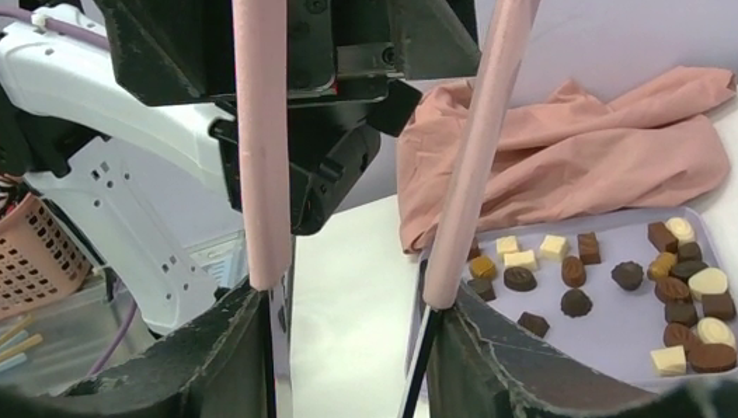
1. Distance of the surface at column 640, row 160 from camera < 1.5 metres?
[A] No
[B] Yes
[B]
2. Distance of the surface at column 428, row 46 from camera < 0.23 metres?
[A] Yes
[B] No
[A]
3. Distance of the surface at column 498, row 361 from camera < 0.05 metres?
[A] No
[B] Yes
[A]
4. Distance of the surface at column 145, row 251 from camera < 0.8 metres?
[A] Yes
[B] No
[A]
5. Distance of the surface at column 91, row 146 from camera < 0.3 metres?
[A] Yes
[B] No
[B]
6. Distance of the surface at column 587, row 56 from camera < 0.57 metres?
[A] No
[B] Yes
[A]
